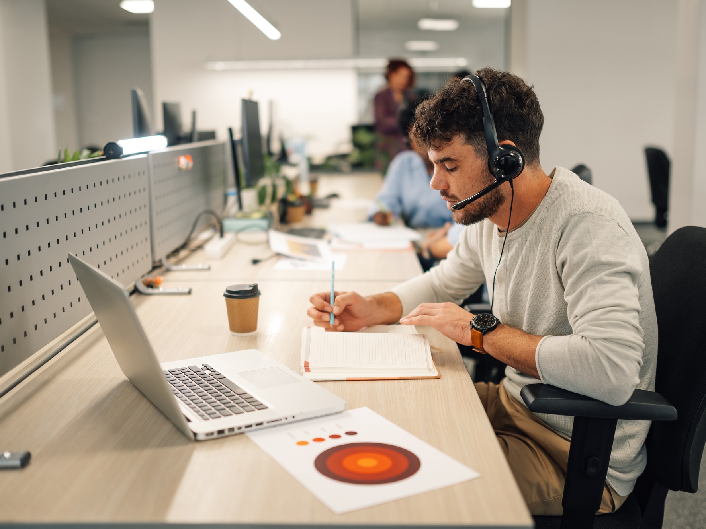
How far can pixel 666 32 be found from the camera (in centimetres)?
582

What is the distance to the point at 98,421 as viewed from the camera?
0.93 m

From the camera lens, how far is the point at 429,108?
1194mm

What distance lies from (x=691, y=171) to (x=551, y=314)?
2.82m

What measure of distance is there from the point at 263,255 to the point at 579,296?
1.36 metres

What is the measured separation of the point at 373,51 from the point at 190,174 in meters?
7.94

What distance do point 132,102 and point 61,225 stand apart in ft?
3.55

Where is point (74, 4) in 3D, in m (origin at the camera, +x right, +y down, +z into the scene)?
(-3.31, -3.09, 7.12)

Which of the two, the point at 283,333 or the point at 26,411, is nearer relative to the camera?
the point at 26,411

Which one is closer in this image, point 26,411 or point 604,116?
point 26,411

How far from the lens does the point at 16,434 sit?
2.92 ft

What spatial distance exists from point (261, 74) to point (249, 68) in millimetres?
166

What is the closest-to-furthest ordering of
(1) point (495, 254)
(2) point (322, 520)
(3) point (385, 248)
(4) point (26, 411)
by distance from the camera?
(2) point (322, 520) → (4) point (26, 411) → (1) point (495, 254) → (3) point (385, 248)

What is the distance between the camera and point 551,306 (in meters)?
1.13

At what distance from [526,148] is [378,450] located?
68cm

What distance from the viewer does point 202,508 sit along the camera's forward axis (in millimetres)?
698

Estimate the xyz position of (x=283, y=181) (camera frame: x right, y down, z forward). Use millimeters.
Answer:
(-394, -470, 3372)

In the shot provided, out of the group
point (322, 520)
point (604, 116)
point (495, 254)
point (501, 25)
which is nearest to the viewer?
point (322, 520)

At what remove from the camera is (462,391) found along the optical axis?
1037 mm

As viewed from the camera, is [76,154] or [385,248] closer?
[76,154]

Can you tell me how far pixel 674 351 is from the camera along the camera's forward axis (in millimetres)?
1097

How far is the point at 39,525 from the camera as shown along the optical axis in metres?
0.67

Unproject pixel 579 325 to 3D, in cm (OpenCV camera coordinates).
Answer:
(38, 10, 99)
